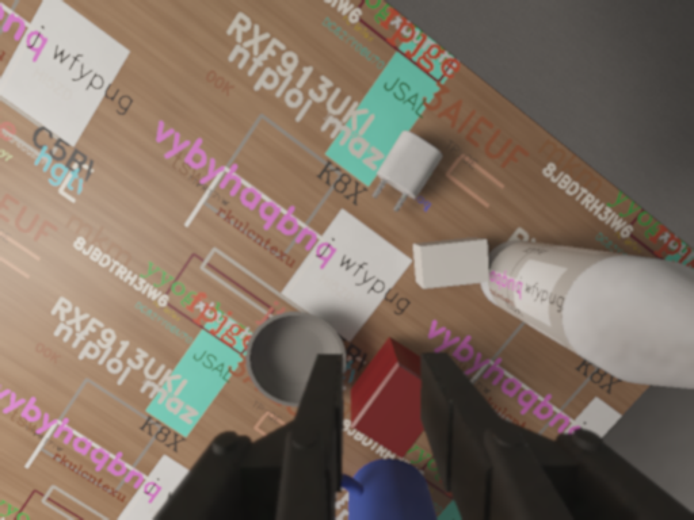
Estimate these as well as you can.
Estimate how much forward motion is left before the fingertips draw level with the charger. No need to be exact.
Approx. 138 mm
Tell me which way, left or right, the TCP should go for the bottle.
Right
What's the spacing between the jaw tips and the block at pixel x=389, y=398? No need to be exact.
Approx. 125 mm
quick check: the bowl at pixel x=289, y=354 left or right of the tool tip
Left
